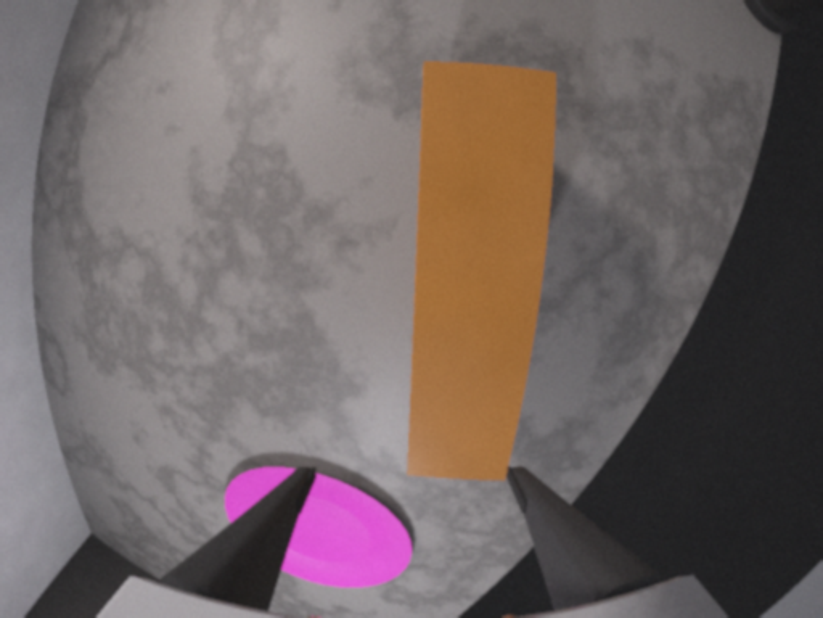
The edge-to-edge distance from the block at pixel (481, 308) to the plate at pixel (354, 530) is 180 mm.
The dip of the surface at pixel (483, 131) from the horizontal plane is 0 degrees.
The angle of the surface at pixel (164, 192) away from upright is 90 degrees.
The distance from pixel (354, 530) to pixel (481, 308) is 404 mm.
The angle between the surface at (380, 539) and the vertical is 75 degrees.
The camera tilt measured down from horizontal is 71 degrees.
